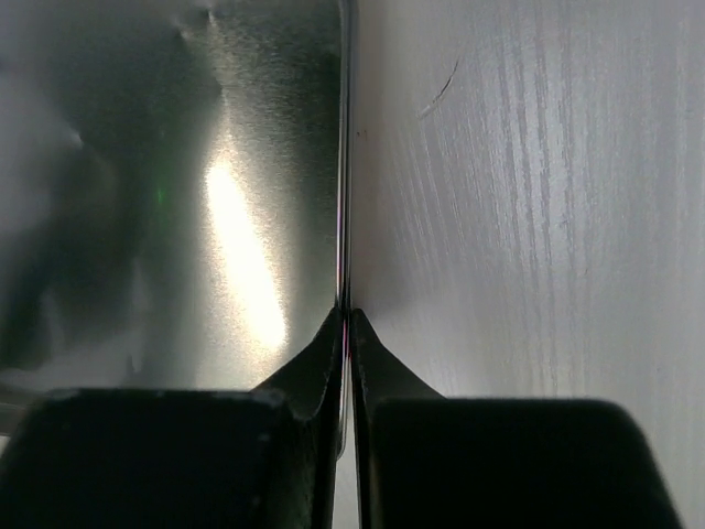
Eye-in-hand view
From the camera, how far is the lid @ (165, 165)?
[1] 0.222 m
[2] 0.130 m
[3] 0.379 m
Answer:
2
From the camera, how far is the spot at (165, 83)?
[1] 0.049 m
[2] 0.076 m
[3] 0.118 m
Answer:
3
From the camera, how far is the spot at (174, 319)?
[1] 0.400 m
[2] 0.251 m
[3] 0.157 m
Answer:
3
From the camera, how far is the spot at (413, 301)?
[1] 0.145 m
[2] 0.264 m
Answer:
1
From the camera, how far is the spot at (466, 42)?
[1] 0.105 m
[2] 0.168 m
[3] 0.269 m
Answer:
1
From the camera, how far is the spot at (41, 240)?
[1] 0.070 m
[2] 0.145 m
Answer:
2
